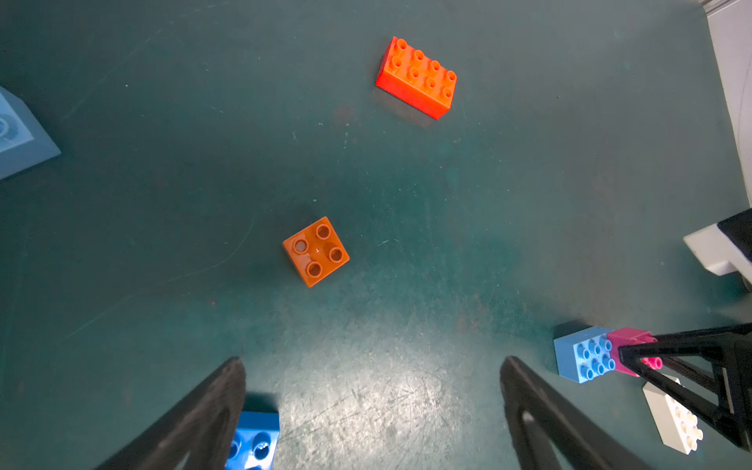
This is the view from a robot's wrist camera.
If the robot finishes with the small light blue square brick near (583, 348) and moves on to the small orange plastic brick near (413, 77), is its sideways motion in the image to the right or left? left
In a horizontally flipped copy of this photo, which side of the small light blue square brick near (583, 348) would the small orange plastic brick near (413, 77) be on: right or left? right
